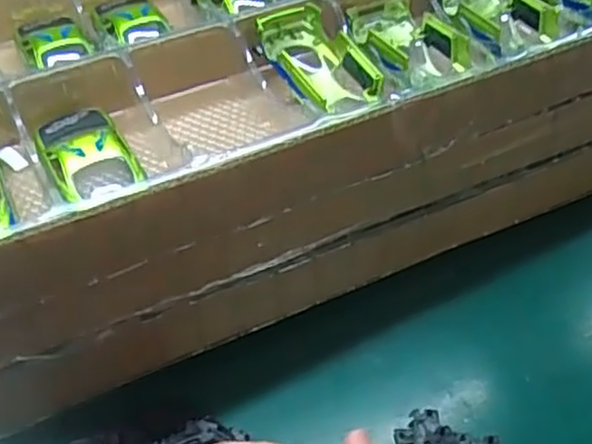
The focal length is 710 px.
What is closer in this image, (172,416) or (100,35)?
(172,416)

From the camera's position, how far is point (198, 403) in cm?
47.2

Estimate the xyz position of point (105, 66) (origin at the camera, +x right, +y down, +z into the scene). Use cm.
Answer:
(-12.9, -10.5, 48.2)

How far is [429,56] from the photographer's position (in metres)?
0.54

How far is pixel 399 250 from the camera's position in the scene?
52.0cm

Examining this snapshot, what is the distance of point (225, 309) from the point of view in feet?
1.55

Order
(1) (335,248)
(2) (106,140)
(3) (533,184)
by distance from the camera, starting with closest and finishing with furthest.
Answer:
(2) (106,140), (1) (335,248), (3) (533,184)

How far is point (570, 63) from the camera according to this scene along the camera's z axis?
1.587ft

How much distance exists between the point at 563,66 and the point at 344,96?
5.94 inches

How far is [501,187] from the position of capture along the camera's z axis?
530mm

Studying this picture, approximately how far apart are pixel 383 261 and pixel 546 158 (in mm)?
148

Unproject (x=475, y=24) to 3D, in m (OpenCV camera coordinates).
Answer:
(0.134, -0.148, 0.535)

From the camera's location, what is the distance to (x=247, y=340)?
500 millimetres

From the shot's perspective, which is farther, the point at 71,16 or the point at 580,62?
the point at 71,16

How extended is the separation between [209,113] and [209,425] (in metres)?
0.22

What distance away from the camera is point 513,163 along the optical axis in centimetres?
52.2

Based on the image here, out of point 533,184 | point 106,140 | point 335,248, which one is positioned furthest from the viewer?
point 533,184

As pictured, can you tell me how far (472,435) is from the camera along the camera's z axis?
446 mm

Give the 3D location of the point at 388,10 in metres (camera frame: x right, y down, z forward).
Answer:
(0.072, -0.165, 0.560)

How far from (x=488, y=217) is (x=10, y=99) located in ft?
1.15

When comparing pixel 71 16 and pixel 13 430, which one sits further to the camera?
pixel 71 16

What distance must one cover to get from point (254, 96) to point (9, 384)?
25.7 cm

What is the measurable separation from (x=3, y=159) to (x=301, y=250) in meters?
0.21
